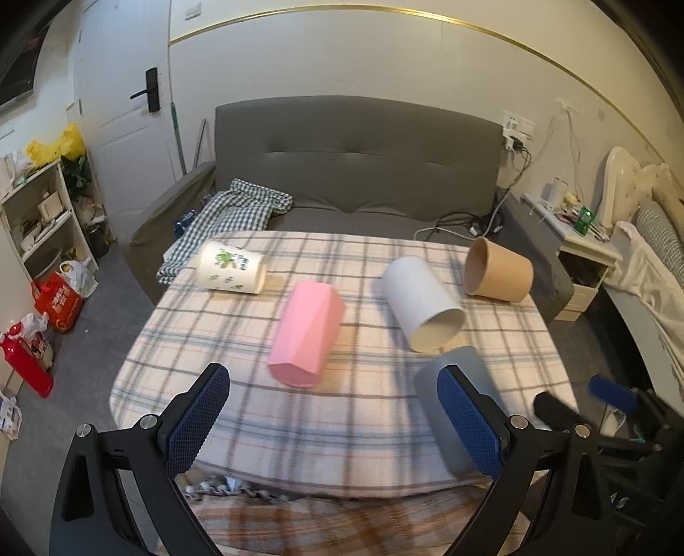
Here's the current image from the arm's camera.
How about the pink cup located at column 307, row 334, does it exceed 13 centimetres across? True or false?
false
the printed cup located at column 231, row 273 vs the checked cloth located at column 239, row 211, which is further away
the checked cloth
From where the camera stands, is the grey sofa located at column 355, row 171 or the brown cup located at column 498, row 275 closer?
the brown cup
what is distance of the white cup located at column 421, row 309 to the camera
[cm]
about 25.2 centimetres
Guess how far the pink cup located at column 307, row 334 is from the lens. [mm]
about 237 millimetres
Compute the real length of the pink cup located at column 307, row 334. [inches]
about 4.4 inches
